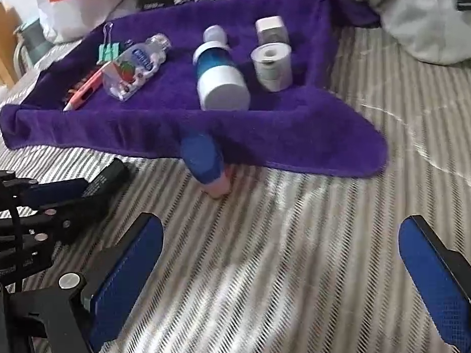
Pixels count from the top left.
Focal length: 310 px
What would a ruler say the blue-capped container @ (200, 153) is, lengthwise? Measure in centimetres. Return JSON. Answer: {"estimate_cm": 4.3}
